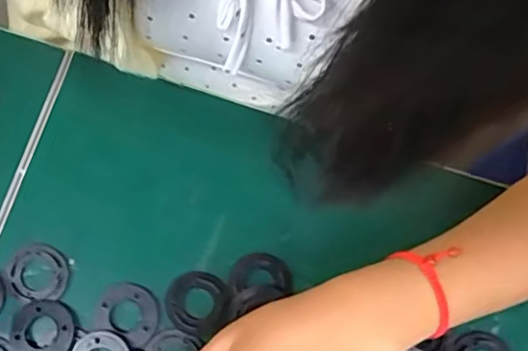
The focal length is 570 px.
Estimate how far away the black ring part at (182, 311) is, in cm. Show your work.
Endpoints: (211, 274), (182, 331)
True size: about 4.5 cm
Size in pixels = sqrt((211 - 182)^2 + (331 - 274)^2) = 64 px
Distance from the camera = focal length * true size / size in pixels = 570 * 4.5 / 64 = 40.1 cm
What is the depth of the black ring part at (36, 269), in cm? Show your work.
Endpoints: (6, 271), (70, 271)
True size: about 4.5 cm
Size in pixels = 70 - 6 = 64 px
Distance from the camera = focal length * true size / size in pixels = 570 * 4.5 / 64 = 40.1 cm
